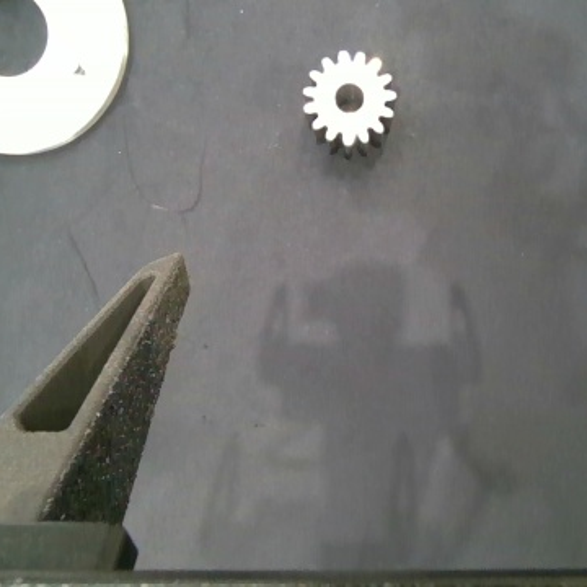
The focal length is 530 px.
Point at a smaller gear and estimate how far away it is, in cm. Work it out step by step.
Pixel: (348, 95)
Opposite edges: (323, 59), (377, 141)
Apparent size = sqrt((377 - 323)^2 + (141 - 59)^2) = 98 px
True size: about 5.1 cm
Distance = focal length * true size / apparent size = 530 * 5.1 / 98 = 27.6 cm
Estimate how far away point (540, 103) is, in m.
0.31
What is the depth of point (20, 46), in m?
0.31
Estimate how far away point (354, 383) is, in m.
0.32
